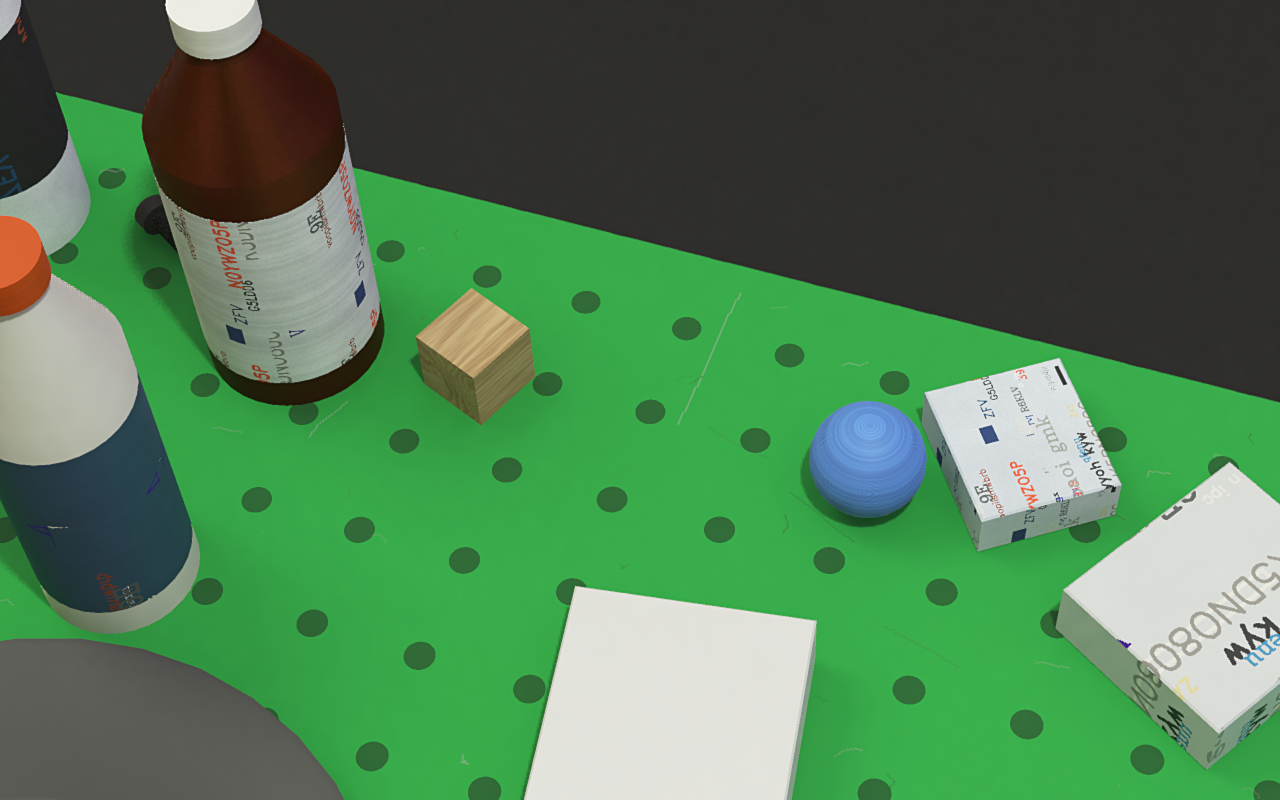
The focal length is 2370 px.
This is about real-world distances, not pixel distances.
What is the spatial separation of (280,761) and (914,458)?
0.814 feet

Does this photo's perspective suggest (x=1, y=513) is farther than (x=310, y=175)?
Yes

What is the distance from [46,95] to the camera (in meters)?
0.92

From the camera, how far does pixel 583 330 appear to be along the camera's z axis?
0.93 m

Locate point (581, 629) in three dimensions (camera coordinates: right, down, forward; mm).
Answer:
(-20, 80, 821)

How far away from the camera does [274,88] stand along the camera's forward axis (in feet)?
2.65

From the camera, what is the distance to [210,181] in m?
0.81

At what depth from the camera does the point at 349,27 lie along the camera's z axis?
75.64 inches

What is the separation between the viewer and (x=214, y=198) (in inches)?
32.28

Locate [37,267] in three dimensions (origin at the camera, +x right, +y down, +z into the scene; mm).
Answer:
(-186, -41, 729)

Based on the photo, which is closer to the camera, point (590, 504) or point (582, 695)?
point (582, 695)

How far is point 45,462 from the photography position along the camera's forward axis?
2.533 ft

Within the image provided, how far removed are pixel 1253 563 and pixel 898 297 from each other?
0.92 m

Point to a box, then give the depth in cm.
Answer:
(1020,454), 86.6 cm

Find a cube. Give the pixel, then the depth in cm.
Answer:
(476,356), 89.1 cm

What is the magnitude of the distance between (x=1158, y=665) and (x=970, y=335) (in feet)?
0.57

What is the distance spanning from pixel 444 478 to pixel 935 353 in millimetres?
197

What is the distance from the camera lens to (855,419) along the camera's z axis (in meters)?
0.85

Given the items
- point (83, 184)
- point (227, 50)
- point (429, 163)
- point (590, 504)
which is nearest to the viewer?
point (227, 50)
